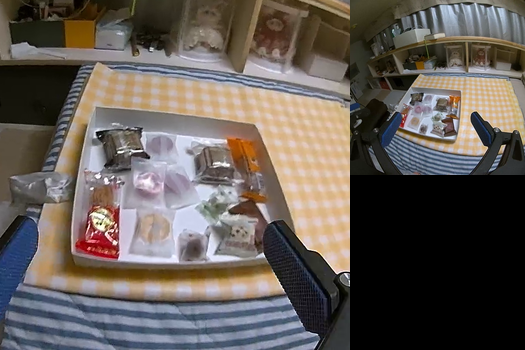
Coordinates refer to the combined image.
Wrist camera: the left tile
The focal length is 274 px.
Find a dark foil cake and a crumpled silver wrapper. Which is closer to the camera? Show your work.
Dark foil cake: at (120, 145), depth: about 45.4 cm
Crumpled silver wrapper: at (39, 186), depth: about 39.1 cm
Comparison: 39.1 < 45.4
Closer: crumpled silver wrapper
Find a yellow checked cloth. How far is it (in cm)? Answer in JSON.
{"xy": [324, 151], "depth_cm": 57.0}
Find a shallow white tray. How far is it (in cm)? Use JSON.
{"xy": [101, 113], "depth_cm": 49.6}
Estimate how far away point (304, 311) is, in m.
0.069
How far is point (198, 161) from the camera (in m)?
0.485
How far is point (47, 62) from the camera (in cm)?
71.0
